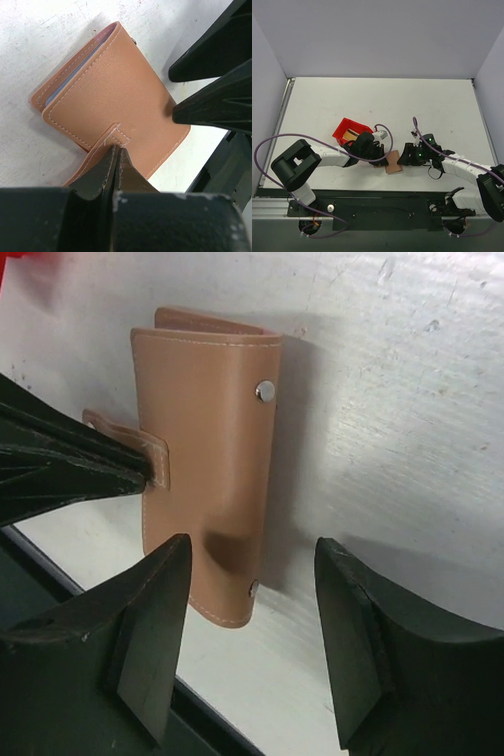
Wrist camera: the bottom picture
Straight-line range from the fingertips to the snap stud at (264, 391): 0.05 meters.
